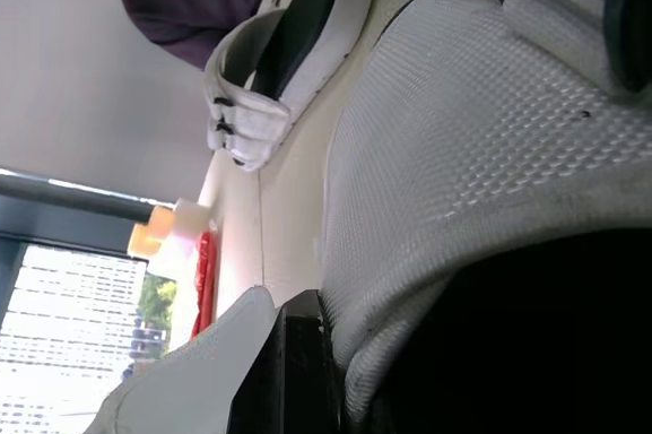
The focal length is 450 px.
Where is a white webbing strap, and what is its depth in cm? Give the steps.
Position in the image: (249, 122)
Endpoints: (243, 22), (251, 170)
Size in pixels = sqrt((251 - 243)^2 + (170 - 22)^2) = 148 px
Physical size ≈ 13.2 cm
Depth = focal length * physical size / size in pixels = 450 * 13.2 / 148 = 40.1 cm
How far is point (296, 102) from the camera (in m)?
0.358
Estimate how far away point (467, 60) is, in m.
0.071
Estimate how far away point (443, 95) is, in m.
0.072
